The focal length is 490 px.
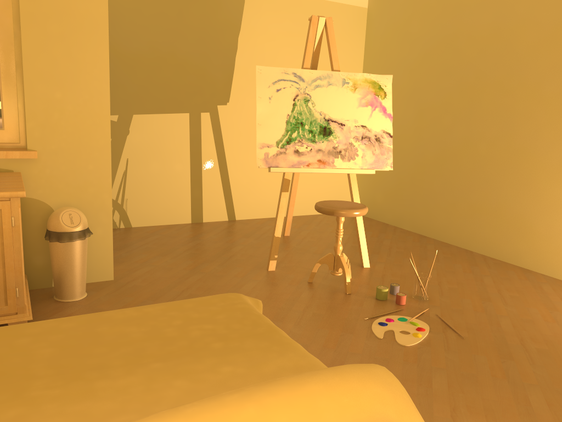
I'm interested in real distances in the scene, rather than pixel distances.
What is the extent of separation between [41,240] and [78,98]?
34.4 inches

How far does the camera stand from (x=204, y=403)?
1062mm

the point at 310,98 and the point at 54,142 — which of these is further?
the point at 310,98

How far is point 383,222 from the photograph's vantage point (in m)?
5.32

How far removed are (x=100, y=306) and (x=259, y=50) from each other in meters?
3.10

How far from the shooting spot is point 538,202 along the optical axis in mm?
3759

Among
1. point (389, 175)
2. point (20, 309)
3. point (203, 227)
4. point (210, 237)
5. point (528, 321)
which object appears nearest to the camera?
point (20, 309)

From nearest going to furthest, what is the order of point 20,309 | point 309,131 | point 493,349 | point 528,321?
point 20,309 → point 493,349 → point 528,321 → point 309,131

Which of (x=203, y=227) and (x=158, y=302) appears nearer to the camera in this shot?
(x=158, y=302)

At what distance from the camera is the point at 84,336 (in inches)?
58.5

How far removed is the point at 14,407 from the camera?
112 cm

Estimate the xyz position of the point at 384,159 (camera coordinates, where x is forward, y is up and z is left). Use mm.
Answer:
(3664, 390, -779)

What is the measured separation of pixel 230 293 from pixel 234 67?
3361 millimetres

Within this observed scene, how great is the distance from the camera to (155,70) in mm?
4405

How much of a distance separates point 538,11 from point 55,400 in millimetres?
4044

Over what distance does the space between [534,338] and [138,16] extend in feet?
12.7

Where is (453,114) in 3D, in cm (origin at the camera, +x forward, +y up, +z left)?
(443, 88, -157)

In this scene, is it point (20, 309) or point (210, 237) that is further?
point (210, 237)

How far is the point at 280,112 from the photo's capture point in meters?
3.47

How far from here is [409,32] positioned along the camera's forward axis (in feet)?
15.9

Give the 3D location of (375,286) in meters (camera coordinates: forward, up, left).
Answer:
(3.30, -0.51, -0.64)

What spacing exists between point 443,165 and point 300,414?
3.87 meters

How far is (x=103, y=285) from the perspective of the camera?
121 inches
